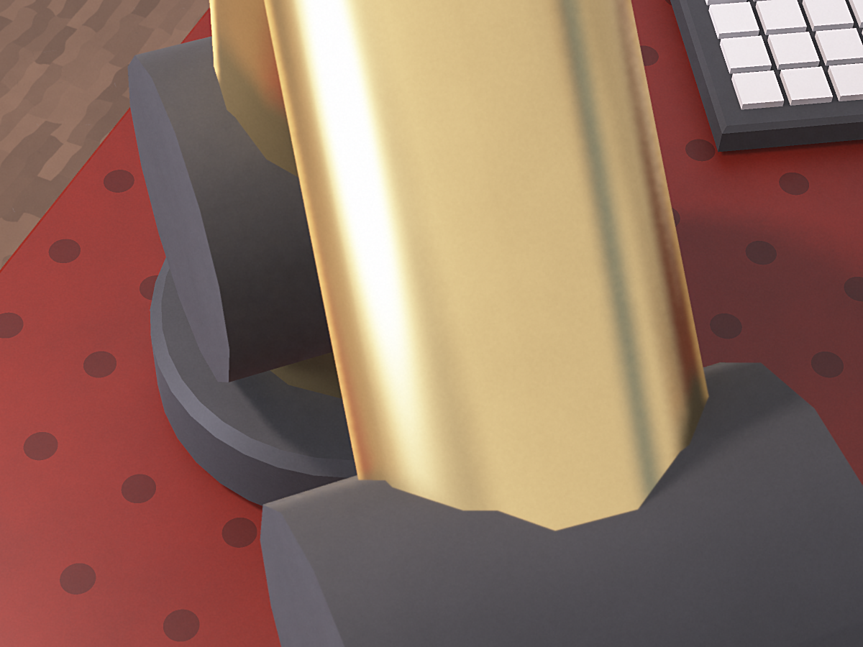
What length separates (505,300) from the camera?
372mm

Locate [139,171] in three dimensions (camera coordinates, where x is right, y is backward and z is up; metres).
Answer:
(-0.109, -0.706, 0.057)

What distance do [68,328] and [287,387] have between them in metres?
0.099

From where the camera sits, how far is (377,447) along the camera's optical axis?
0.390 m

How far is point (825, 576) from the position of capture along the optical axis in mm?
373

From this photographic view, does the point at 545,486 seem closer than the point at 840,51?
Yes

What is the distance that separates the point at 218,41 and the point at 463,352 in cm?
17.3

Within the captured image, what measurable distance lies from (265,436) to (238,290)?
83mm

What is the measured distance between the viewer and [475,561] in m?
0.367

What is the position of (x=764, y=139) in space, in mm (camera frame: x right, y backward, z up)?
(125, -717, 69)

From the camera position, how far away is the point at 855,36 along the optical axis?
73.7 cm

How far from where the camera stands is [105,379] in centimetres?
64.8

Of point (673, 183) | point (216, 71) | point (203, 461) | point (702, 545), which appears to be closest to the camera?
point (702, 545)

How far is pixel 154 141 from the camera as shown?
56.2 centimetres

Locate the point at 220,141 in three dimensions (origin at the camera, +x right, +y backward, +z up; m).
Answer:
(-0.058, -0.521, 0.050)

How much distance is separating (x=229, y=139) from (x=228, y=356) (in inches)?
2.50

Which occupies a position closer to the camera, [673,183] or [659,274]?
[659,274]

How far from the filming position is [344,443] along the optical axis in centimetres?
59.4

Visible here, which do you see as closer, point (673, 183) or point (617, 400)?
point (617, 400)

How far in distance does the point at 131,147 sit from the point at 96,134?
837mm

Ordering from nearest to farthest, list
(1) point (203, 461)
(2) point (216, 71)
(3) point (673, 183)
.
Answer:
(2) point (216, 71)
(1) point (203, 461)
(3) point (673, 183)

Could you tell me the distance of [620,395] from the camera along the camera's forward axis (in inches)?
14.81

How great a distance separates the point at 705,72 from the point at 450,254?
1.239 feet
